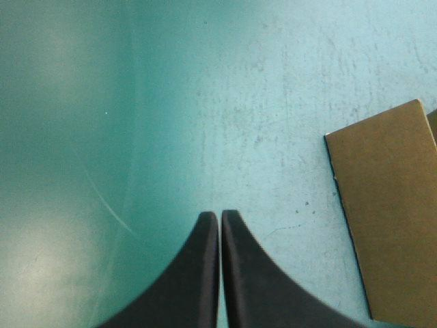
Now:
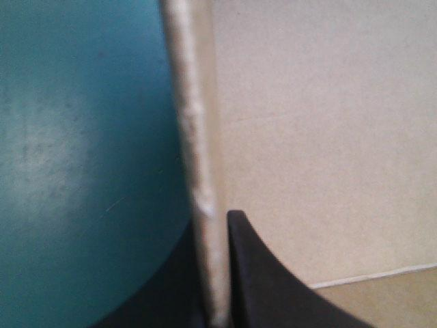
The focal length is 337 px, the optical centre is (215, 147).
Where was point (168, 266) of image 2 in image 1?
on the gripper
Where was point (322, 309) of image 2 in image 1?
on the gripper
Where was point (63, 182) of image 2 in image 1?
hidden
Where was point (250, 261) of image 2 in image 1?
on the gripper
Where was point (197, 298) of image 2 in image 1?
on the gripper
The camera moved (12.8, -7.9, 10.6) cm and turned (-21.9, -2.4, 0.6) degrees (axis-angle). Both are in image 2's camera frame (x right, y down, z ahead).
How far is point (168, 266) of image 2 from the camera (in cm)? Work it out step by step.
Same point in image 1: it moves with the camera, so can't triangulate
Depth ≈ 8.2 cm
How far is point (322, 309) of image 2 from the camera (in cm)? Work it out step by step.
Same point in image 1: it moves with the camera, so can't triangulate
Depth ≈ 6.2 cm
